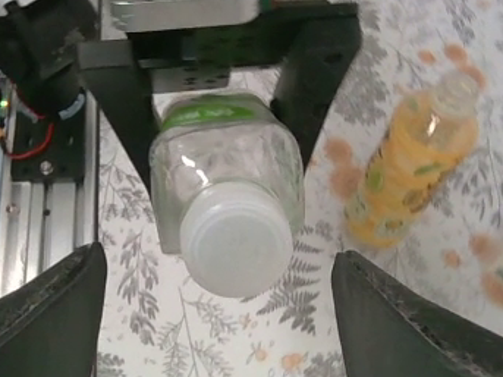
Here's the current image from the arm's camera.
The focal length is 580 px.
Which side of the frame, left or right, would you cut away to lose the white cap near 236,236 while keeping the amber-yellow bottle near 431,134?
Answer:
left
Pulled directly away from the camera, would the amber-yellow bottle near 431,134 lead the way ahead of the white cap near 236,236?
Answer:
yes
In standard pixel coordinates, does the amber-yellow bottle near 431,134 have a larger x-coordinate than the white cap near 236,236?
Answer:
yes
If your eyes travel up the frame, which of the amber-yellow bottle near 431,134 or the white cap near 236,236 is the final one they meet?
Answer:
the amber-yellow bottle
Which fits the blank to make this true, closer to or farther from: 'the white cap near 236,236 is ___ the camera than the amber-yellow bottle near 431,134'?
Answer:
closer to
